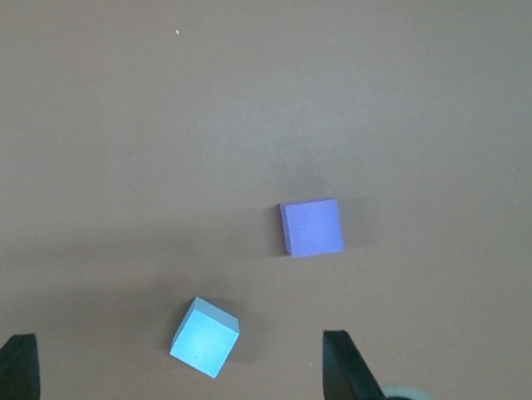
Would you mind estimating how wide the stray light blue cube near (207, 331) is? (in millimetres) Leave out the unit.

63

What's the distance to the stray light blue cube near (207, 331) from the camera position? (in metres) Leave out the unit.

0.551

